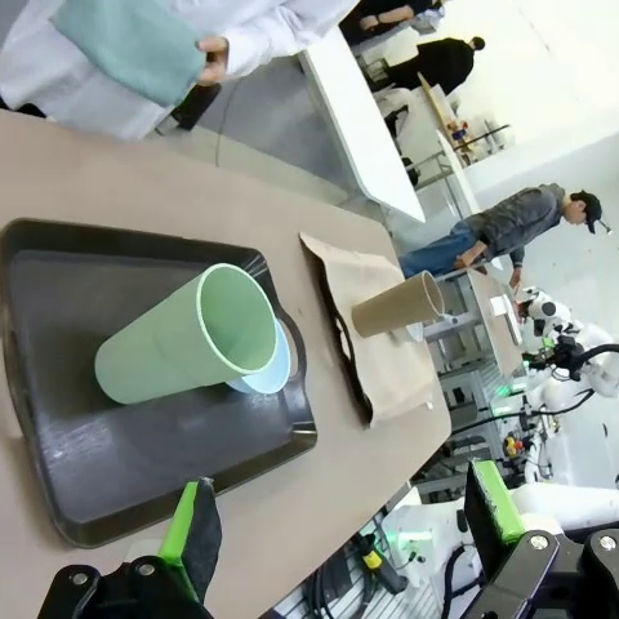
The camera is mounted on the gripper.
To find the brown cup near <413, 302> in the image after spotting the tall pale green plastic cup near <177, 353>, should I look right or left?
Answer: right
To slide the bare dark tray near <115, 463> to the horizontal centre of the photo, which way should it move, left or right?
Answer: right
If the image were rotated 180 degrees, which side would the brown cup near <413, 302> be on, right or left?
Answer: left
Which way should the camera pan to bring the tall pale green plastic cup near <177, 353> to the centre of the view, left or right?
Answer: left
